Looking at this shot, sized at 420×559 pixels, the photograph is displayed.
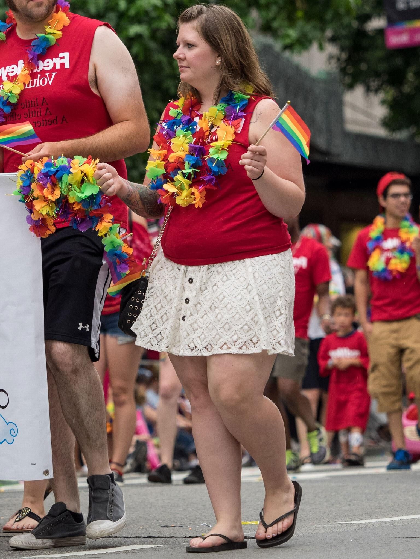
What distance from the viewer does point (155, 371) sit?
22047 mm

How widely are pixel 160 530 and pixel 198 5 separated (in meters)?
2.31

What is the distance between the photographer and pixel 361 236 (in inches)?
679

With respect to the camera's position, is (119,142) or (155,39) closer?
(119,142)

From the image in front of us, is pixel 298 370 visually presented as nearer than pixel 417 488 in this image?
No

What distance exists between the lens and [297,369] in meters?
16.6

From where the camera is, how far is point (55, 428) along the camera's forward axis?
797 centimetres

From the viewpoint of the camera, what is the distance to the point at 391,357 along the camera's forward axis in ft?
53.1

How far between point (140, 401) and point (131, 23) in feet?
13.4

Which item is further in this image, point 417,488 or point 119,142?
point 417,488

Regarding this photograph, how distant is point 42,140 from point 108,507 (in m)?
1.53

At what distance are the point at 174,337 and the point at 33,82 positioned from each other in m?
1.24

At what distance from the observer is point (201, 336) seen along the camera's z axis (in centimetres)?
732

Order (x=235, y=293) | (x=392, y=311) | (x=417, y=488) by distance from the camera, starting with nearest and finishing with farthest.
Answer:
(x=235, y=293)
(x=417, y=488)
(x=392, y=311)

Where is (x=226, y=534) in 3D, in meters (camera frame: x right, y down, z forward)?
(0.06, 0.93, 7.25)

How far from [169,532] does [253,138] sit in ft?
6.22

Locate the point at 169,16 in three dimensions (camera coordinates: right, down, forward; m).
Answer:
(-0.44, -2.87, 21.72)

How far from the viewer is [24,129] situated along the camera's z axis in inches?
301

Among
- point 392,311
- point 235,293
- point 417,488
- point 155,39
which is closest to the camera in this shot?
point 235,293

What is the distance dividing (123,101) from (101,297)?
0.81 meters

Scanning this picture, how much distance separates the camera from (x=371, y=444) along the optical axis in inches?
966

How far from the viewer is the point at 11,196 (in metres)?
7.68

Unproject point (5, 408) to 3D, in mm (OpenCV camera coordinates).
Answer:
(-766, 483, 7453)
